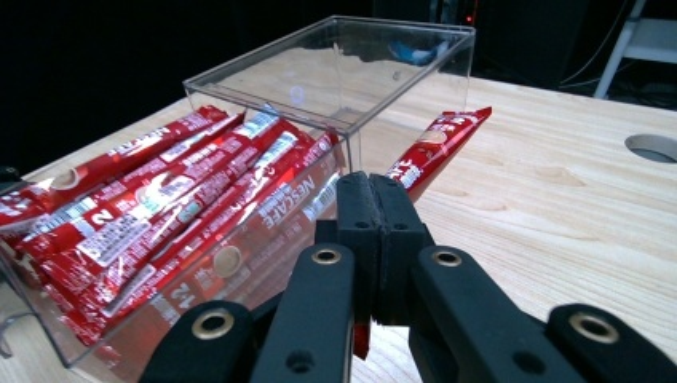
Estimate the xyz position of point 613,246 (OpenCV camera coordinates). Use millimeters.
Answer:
(196, 39, 244)

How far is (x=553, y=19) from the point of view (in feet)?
4.374

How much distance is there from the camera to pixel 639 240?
0.810 ft

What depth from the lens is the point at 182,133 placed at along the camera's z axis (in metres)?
0.226

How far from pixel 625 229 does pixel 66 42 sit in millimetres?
1267

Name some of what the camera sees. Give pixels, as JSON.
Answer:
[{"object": "clear plastic box", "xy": [336, 75]}]

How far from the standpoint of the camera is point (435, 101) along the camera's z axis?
268mm

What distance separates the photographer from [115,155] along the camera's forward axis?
200mm

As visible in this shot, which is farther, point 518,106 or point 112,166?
point 518,106

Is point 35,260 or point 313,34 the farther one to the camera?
point 313,34

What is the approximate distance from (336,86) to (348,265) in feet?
1.201

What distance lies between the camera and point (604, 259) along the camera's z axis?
237mm

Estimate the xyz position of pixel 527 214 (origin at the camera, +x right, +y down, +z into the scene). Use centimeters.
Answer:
(15.1, 1.9, 27.5)

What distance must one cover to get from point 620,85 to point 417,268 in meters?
2.111

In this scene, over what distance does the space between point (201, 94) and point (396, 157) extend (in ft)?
0.492

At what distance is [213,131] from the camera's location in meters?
0.225

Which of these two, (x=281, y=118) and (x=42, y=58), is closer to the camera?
(x=281, y=118)

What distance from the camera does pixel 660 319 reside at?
20.3cm
